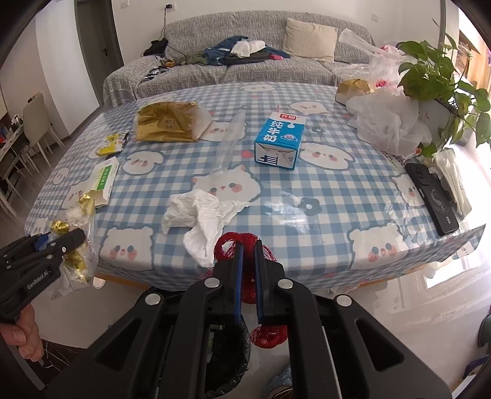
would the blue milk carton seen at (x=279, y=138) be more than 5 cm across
Yep
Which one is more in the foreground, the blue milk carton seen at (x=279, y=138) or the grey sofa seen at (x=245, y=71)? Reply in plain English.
Measured from the camera, the closer of the blue milk carton seen at (x=279, y=138) and the grey sofa seen at (x=245, y=71) is the blue milk carton.
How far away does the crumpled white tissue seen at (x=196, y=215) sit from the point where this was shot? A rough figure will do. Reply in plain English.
In camera coordinates, the crumpled white tissue seen at (x=196, y=215) has a depth of 22 cm.
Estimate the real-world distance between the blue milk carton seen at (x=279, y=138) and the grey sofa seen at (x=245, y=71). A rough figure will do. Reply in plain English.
The actual distance between the blue milk carton seen at (x=279, y=138) and the grey sofa seen at (x=245, y=71) is close to 92 cm.
